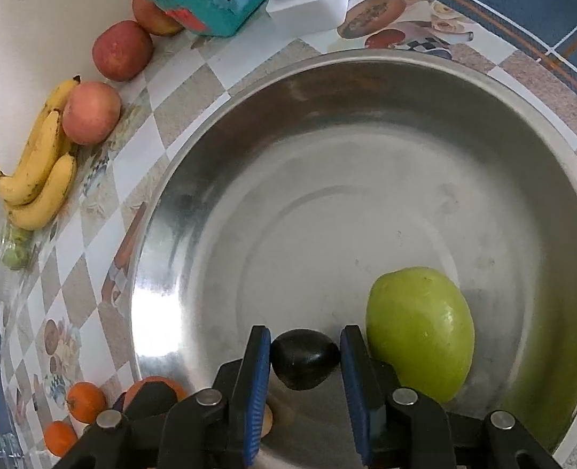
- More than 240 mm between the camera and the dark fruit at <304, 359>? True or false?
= False
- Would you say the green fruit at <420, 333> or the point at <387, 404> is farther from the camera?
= green fruit at <420, 333>
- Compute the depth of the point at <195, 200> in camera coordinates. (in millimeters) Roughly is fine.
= 186
